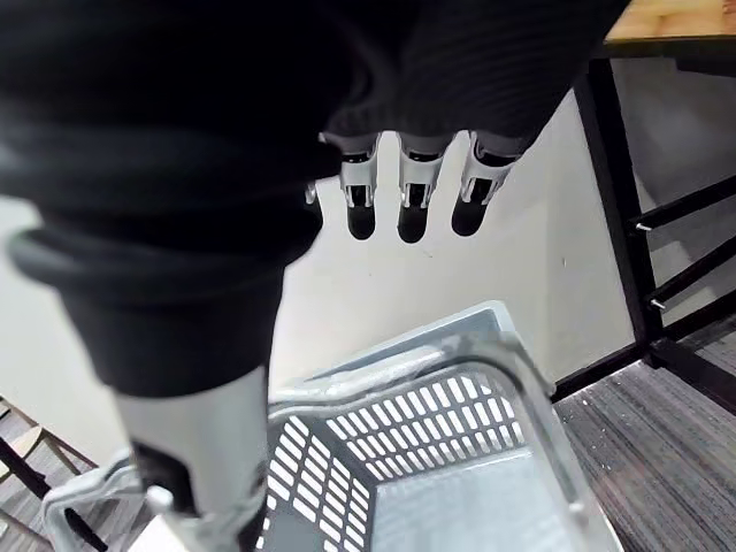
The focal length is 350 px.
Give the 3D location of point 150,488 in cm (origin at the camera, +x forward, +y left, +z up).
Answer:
(7.2, 4.3, -4.1)

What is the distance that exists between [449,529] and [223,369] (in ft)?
1.526

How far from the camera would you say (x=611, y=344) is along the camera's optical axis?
675mm

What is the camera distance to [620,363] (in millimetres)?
679

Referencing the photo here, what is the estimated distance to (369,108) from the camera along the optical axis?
0.070 meters

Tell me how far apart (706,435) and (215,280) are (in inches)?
31.40

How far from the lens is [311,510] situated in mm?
398

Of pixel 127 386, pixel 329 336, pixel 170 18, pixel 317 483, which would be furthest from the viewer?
pixel 329 336

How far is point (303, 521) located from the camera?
385 millimetres

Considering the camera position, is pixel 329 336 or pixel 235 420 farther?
pixel 329 336

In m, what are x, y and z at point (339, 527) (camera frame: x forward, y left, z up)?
(0.418, 0.023, -0.286)

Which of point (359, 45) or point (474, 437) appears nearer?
point (359, 45)

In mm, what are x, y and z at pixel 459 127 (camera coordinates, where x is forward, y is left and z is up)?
(79, -23, 37)

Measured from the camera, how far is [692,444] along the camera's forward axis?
54.7 cm

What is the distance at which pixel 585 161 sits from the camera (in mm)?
492

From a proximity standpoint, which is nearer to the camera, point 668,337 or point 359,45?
point 359,45

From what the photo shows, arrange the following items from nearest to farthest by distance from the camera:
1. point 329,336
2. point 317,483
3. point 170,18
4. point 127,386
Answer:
point 170,18
point 127,386
point 317,483
point 329,336

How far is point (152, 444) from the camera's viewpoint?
0.066 m

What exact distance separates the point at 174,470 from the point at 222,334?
0.032m

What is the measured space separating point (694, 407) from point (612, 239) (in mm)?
325

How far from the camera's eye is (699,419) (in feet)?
1.861

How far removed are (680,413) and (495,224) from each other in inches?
18.30

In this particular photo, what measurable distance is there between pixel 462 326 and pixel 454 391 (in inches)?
3.47
